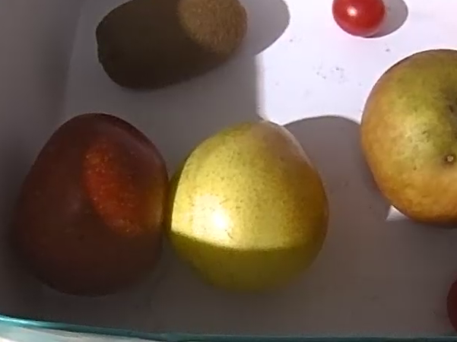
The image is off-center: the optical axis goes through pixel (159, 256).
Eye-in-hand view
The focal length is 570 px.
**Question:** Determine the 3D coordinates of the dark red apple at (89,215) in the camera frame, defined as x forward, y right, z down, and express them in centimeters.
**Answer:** 19.2, -2.2, -0.8

